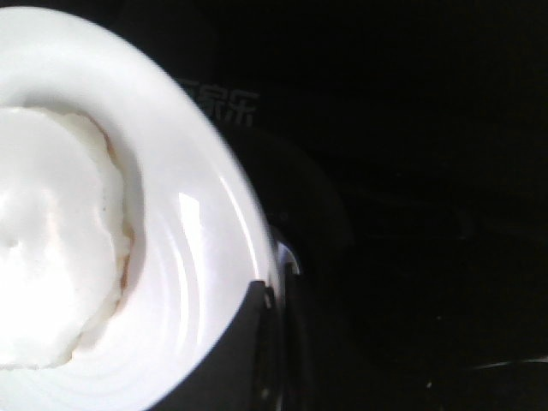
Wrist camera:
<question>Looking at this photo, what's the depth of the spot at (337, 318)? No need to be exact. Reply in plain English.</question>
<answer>I'd say 81 mm.</answer>
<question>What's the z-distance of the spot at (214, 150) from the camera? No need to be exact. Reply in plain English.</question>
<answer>I'd say 120 mm.</answer>
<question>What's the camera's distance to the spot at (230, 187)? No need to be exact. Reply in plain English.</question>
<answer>121 mm from the camera.</answer>
